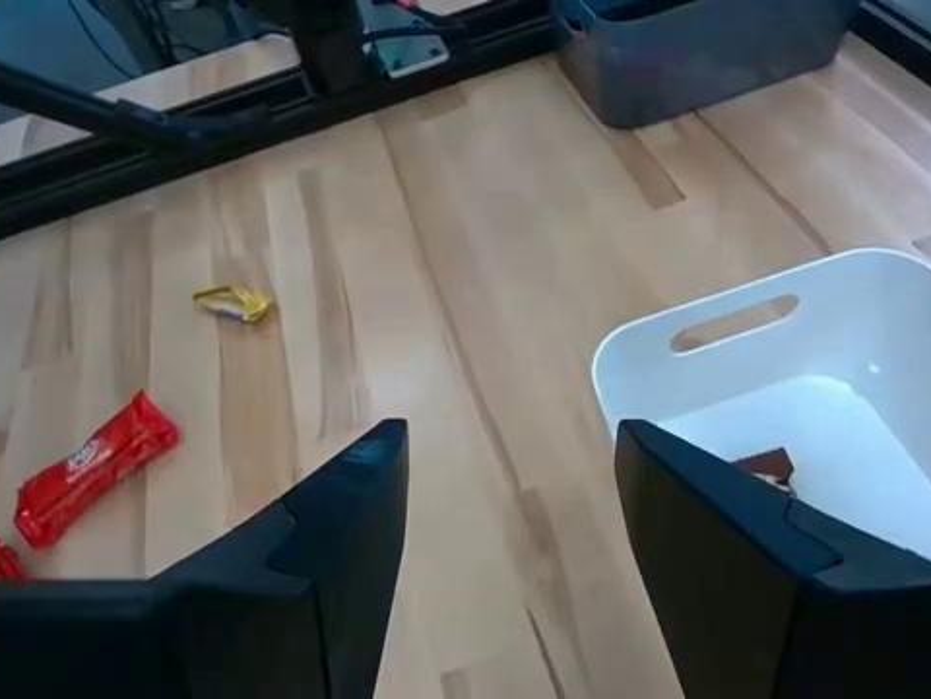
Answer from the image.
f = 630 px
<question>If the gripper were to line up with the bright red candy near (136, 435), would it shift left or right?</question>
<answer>left</answer>
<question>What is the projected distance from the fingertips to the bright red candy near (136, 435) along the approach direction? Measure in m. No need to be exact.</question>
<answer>0.21</answer>
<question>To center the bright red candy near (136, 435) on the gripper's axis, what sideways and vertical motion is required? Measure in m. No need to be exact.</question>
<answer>0.19 to the left, 0.11 down</answer>
